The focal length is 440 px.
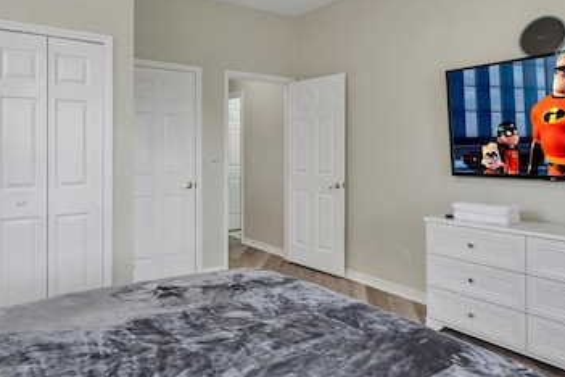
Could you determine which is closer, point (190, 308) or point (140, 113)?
point (190, 308)

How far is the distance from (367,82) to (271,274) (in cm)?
252

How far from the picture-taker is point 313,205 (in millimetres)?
4756

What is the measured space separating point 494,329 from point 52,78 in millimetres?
3250

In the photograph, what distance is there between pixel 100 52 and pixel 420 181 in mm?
2707

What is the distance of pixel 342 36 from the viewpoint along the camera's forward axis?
436 centimetres

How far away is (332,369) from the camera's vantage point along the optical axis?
4.31 feet

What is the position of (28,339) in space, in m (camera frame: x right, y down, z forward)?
(-0.81, 0.47, 1.42)

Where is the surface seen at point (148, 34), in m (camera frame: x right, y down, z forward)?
(-1.25, -1.44, 3.88)

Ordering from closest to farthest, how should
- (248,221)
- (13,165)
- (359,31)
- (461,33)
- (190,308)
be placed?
(190,308), (13,165), (461,33), (359,31), (248,221)

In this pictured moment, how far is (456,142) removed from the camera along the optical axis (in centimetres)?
342

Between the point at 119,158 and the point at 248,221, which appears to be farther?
the point at 248,221

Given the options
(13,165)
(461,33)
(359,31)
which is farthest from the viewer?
(359,31)

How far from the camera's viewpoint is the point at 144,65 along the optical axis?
389 cm

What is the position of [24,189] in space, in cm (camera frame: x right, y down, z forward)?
(-165, 0, 273)

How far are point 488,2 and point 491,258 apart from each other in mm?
1818

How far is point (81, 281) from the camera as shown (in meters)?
3.02

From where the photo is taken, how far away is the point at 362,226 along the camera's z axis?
4312 millimetres

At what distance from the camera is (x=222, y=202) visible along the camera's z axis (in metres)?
4.57

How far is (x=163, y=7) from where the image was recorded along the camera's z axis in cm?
394

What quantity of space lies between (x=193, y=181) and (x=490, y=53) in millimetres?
2788

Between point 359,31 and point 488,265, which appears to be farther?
point 359,31

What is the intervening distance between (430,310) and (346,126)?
72.1 inches
